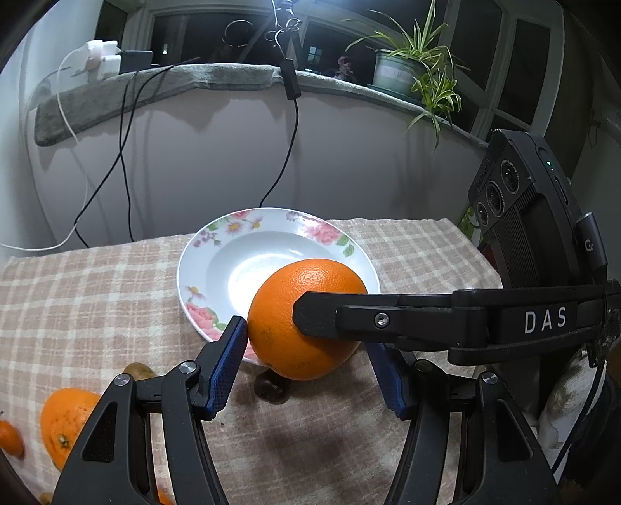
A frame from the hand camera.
The surface at (283, 312) has a depth from the camera of 10.9 cm.
The surface at (339, 338) has a depth from the camera of 8.7 cm.
The surface at (240, 440) has a depth from the camera of 12.2 cm.
The surface at (253, 206) has a depth from the camera of 44.0 cm.
The surface at (264, 108) has a depth from the camera of 31.7 cm.
The surface at (241, 380) has a depth from the camera of 15.6 cm.
Along the camera's viewing axis, the surface at (324, 315) is 9.3 cm out.
